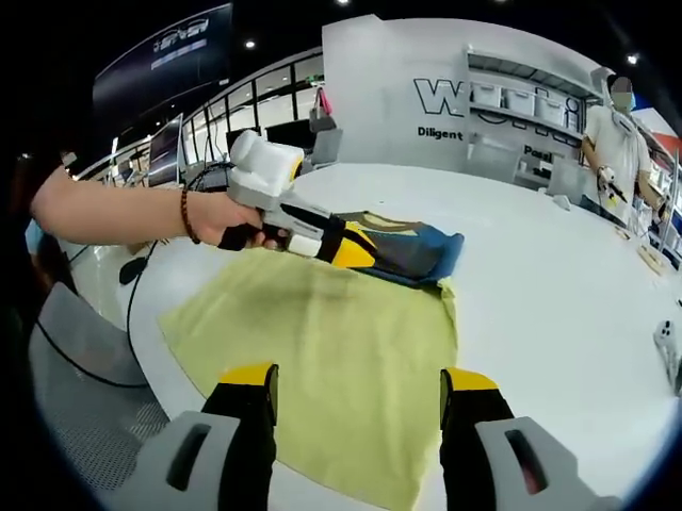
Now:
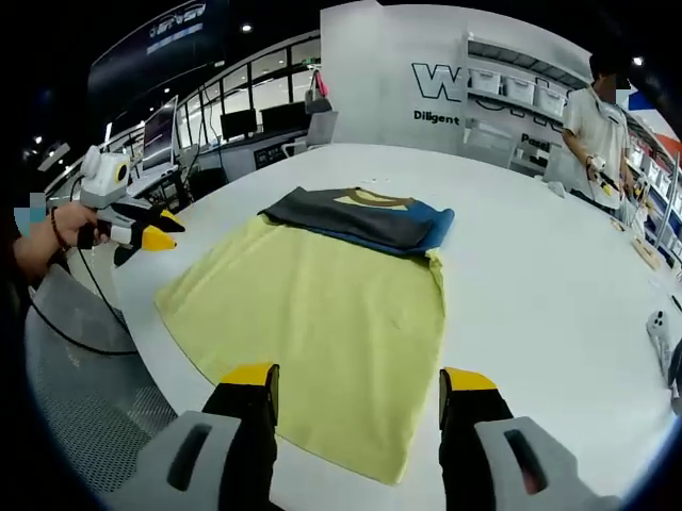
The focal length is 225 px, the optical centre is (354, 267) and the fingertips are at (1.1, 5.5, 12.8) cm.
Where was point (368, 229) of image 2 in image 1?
[378, 257]
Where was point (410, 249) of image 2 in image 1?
[422, 279]
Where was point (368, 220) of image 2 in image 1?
[378, 248]
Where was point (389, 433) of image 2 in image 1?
[403, 466]
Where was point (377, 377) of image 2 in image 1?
[391, 412]
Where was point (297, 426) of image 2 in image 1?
[314, 461]
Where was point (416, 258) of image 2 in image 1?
[427, 288]
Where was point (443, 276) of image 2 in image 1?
[455, 306]
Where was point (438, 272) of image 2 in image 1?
[450, 302]
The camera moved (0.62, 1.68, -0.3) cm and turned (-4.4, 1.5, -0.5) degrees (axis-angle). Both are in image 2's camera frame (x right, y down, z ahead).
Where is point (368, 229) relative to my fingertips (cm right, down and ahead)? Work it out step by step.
In image 1: (378, 257)
Lens distortion: small
With the camera's turn undone = (378, 257) rotated by (4.4, -1.5, 0.5) degrees = (372, 240)
Disparity in y = 240 − 229 = 11 px
Pixels from centre = 240 − 267 = -27 px
Depth = (focal length × move down − pixels from centre × move ahead) ÷ disparity = (225 × 1.68 − (-27) × (-0.3)) ÷ 11 = (378 − 8.1) ÷ 11 = 369.9 ÷ 11 = 33.6 cm
Right of the camera = (x − centre x) × depth ÷ focal length = (368 − 354) × 33.6 ÷ 225 = 2.1 cm
Down from the camera = (y − centre y) × depth ÷ focal length = (229 − 267) × 33.6 ÷ 225 = -5.7 cm
Offset = (right, down, depth) − fingertips = (2.1, -5.7, 33.6) − (1.1, 5.5, 12.8) = (1.0, -11.2, 20.8) cm
Between the fingers? no
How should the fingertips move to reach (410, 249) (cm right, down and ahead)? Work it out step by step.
In image 1: (422, 279)
Lens distortion: small
With the camera's turn undone = (422, 279) rotated by (4.4, -1.5, 0.5) degrees = (416, 262)
Disparity in y = 262 − 249 = 13 px
Pixels from centre = 262 − 267 = -5 px
Depth = (focal length × move down − pixels from centre × move ahead) ÷ disparity = (225 × 1.68 − (-5) × (-0.3)) ÷ 13 = (378 − 1.5) ÷ 13 = 376.5 ÷ 13 = 29.0 cm
Right of the camera ≈ 7.4 cm
Down from the camera ≈ -2.3 cm
Offset = (right, down, depth) − fingertips = (7.4, -2.3, 29.0) − (1.1, 5.5, 12.8) = (6.3, -7.8, 16.2) cm
Between the fingers? no
